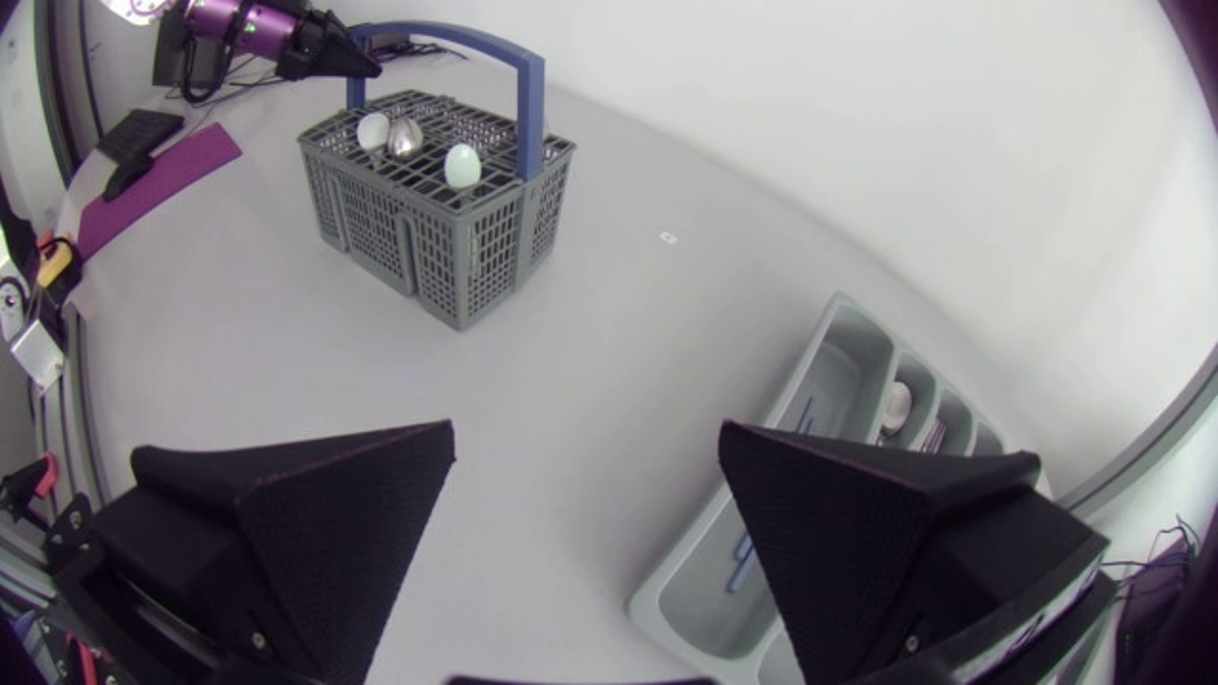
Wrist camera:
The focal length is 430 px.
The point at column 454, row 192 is 12 centimetres above the table.
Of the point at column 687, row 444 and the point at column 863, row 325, the point at column 687, row 444 is lower.
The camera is 28 centimetres above the table.
